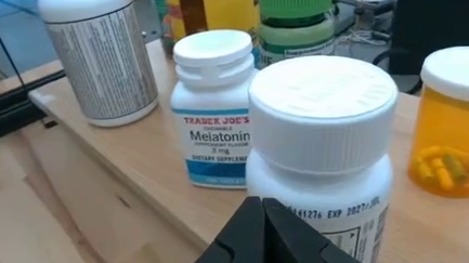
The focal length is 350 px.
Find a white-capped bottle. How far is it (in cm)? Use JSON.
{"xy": [324, 97], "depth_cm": 10.2}
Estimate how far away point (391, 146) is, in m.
0.23
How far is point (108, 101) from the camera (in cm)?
27.2
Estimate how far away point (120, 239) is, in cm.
25.1
